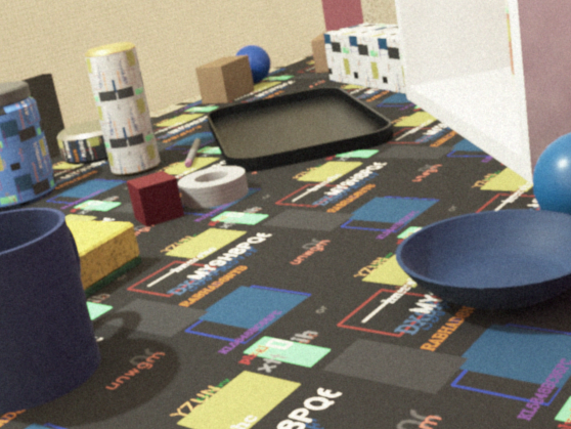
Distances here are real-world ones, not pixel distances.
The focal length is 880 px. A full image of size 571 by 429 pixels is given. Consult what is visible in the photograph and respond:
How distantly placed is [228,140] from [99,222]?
0.339m

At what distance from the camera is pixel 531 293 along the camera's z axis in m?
0.469

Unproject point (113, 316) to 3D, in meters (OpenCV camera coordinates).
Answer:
(-0.114, 0.068, 0.579)

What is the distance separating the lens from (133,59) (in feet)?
2.938

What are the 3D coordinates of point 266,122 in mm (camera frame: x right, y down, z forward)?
(-22, -109, 1046)

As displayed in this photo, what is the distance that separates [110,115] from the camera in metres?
0.900

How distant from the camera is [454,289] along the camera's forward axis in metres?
0.476

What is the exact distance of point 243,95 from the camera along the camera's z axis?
4.097 ft

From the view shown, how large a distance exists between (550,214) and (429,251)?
0.252ft

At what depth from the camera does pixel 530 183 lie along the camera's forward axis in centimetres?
69.4

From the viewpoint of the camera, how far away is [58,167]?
101.9 centimetres

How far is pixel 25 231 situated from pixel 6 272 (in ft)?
0.259

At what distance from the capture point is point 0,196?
2.843ft

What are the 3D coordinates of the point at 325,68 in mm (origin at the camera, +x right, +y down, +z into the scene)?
(60, -217, 1311)

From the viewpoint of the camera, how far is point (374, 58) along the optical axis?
3.676 ft
